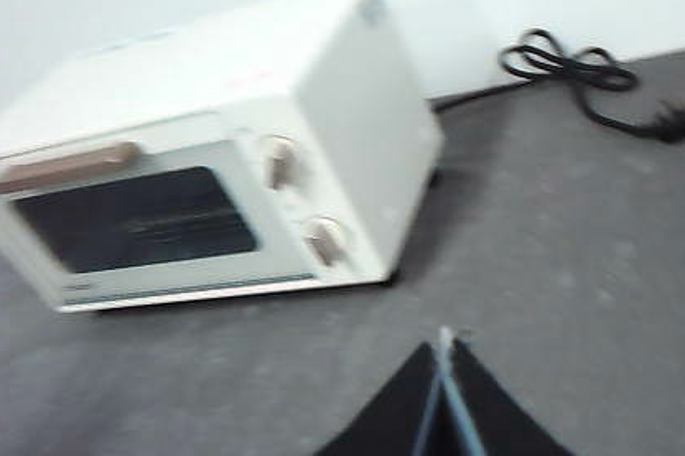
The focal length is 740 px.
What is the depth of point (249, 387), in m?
0.585
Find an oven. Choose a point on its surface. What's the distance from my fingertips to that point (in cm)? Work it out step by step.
Where the fingertips would meet: at (443, 359), depth: about 13.4 cm
Oven: at (203, 153), depth: about 54.9 cm
Ahead = object depth - fingertip depth = 54.9 - 13.4 = 41.5 cm
Right of the fingertips: about -17.8 cm
Down from the fingertips: about -7.2 cm
Total distance = sqrt(ahead^2 + right^2 + down^2) = sqrt(41.5^2 + (-17.8)^2 + (-7.2)^2) = 45.7 cm
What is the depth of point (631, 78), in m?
0.757
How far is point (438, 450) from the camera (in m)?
0.115
